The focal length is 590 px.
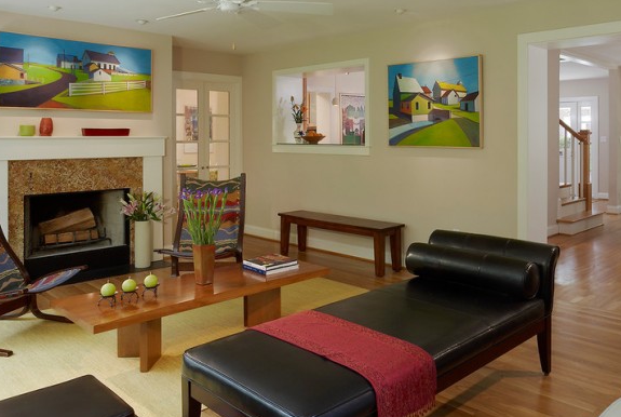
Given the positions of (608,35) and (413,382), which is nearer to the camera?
(413,382)

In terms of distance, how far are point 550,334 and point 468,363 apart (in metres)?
0.90

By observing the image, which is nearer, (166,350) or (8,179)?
(166,350)

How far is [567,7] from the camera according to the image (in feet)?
15.3

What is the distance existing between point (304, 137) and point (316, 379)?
5308 mm

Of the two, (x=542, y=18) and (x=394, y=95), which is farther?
(x=394, y=95)

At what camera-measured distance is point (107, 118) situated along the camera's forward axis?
6.10 meters

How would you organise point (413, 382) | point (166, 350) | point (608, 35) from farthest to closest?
point (608, 35), point (166, 350), point (413, 382)

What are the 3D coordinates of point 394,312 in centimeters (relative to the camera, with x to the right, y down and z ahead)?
(40, 50, 278)

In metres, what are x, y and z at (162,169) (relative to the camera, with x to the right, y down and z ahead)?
(-1.59, -0.42, 6.47)

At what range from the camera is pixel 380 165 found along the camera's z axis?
20.3 ft

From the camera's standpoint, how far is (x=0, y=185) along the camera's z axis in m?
5.36

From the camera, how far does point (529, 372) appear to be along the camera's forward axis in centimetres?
326

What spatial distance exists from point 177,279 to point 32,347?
98cm

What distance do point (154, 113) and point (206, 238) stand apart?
123 inches

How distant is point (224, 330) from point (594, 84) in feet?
31.7

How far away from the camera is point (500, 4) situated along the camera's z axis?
5.02 meters

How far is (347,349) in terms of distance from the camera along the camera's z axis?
2295 millimetres

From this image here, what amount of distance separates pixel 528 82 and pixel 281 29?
8.44ft

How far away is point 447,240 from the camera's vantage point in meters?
3.50

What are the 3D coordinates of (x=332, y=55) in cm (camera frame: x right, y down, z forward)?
(24, -168, 660)

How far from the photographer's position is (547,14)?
4807 mm

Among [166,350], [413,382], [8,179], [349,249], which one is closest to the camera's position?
[413,382]
